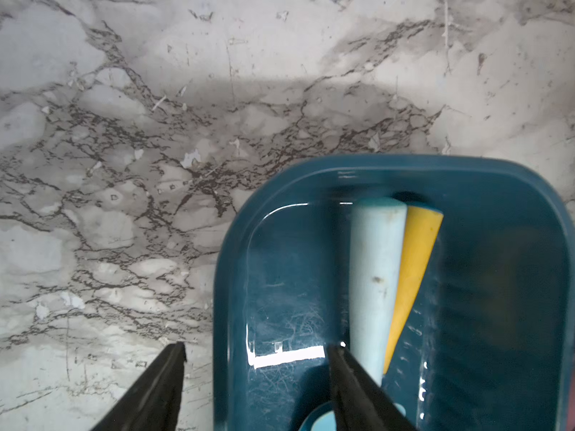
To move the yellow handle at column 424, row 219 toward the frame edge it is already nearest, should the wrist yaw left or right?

left

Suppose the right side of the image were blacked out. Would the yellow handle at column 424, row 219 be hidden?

yes

